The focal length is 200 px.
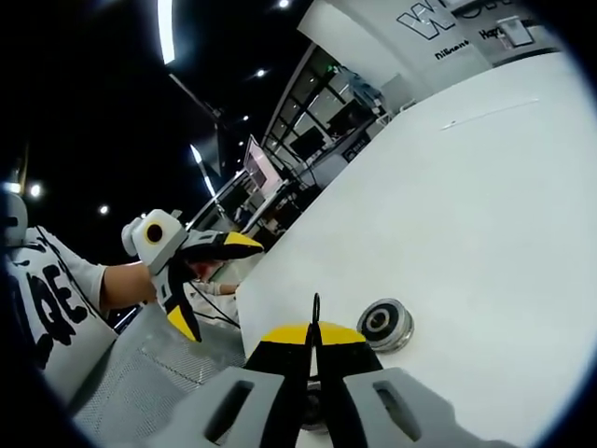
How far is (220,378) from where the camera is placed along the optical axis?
4.9 centimetres

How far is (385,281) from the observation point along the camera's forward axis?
184mm

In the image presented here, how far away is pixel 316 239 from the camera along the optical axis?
1.384ft

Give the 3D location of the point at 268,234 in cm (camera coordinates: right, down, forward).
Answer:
(-65.0, 9.0, 322.9)

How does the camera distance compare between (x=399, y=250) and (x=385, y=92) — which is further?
(x=385, y=92)

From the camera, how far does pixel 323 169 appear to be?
221.1 cm

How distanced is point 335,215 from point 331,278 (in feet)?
0.687

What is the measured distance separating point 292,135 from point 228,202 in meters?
2.122

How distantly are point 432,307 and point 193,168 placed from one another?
4.284 m

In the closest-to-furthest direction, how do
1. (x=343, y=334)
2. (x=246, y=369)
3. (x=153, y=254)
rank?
(x=246, y=369) → (x=343, y=334) → (x=153, y=254)

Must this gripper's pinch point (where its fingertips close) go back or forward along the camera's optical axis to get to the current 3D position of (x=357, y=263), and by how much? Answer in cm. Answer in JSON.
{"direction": "forward", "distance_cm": 11.9}

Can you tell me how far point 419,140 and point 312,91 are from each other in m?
3.482

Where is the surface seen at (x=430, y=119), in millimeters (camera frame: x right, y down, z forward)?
(372, -333, 443)

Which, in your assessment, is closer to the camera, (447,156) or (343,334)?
(343,334)

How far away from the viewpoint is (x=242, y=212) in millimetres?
3326

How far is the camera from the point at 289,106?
138.64 inches

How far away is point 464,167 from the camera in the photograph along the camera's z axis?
0.198m

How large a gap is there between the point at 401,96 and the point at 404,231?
226.0cm

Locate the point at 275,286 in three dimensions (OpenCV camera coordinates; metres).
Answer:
(-0.064, 0.115, 0.386)

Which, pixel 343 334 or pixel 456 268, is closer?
pixel 343 334

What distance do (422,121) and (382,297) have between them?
59.3 cm

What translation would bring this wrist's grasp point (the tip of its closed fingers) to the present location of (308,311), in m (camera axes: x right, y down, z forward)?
(-0.003, 0.044, 0.115)

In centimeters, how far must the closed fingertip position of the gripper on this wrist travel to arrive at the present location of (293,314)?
14.8

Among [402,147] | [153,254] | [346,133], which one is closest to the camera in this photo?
[153,254]

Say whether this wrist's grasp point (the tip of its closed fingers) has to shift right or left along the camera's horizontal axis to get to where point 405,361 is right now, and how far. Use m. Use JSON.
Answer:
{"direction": "right", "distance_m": 0.064}

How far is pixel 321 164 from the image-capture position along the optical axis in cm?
217.0

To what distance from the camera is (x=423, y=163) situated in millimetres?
299
